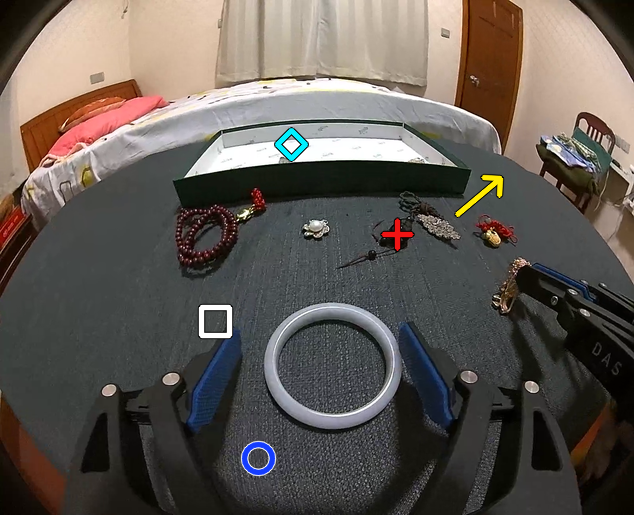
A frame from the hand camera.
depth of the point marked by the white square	13.4 centimeters
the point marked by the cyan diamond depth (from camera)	35.5 centimeters
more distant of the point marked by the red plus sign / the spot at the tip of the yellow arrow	the spot at the tip of the yellow arrow
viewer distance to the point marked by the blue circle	8.1 centimeters
